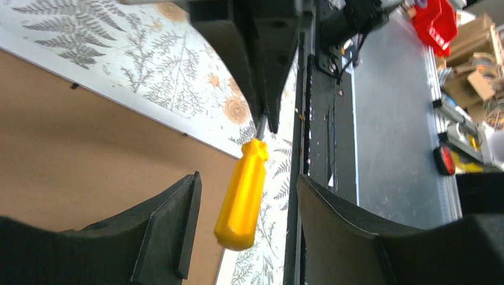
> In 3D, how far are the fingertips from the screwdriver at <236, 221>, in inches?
1.7
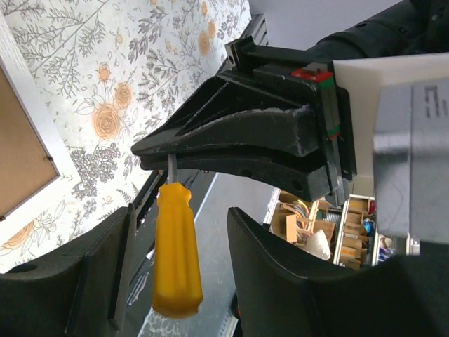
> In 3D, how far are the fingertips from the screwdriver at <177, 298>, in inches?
2.2
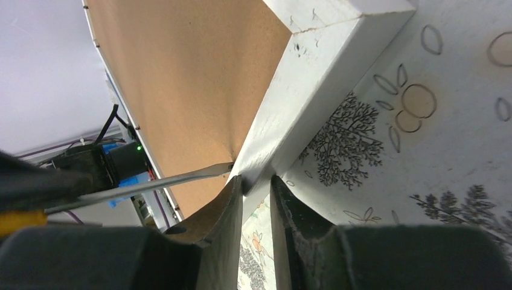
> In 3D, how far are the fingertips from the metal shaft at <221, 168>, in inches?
1.0
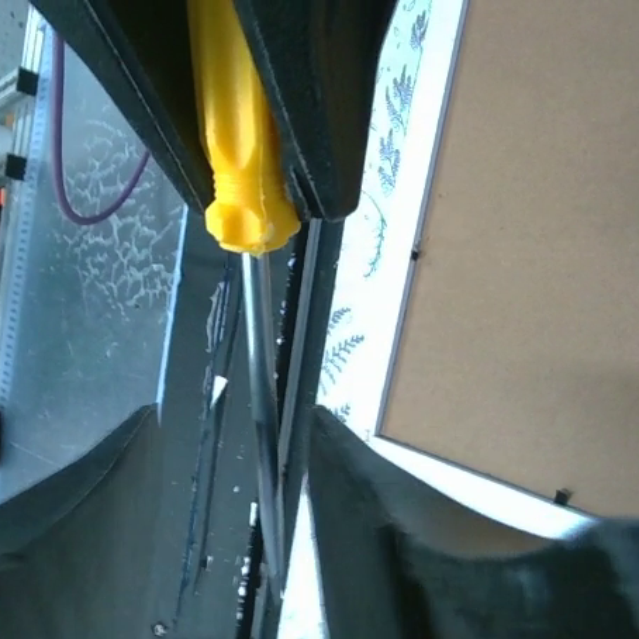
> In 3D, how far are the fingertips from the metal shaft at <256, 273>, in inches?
1.9
